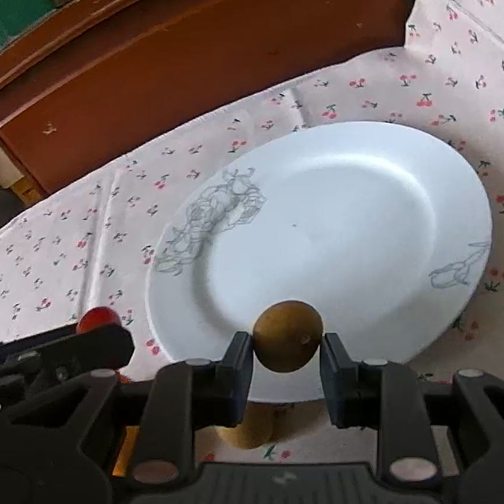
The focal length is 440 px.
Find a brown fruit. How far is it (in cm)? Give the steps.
Position in the image: (287, 331)
Endpoints: (287, 300), (287, 372)
Apparent size = 372 - 300 = 72 px
Actual size ≈ 2.4 cm
Depth = focal length × actual size / apparent size = 440 × 2.4 / 72 = 14.7 cm
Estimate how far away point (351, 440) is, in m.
0.177
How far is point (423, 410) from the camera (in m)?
0.074
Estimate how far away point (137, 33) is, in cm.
33.8
